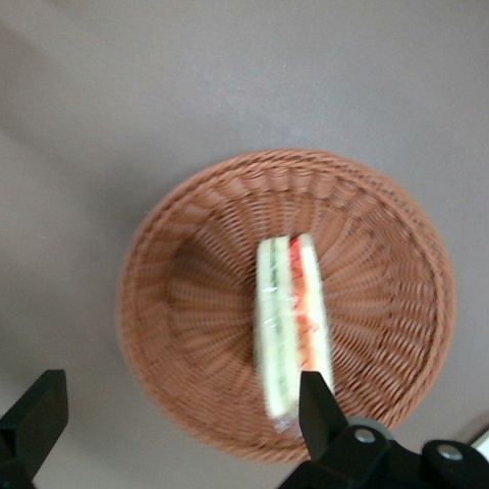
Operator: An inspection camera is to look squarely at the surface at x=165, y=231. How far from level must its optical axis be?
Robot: 31 deg
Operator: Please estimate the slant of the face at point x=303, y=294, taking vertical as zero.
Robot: 49 deg
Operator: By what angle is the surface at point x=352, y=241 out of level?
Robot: 3 deg
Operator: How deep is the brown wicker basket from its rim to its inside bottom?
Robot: 2 inches
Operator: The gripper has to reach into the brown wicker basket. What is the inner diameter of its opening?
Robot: 11 inches
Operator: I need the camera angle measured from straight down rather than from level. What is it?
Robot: 12 deg
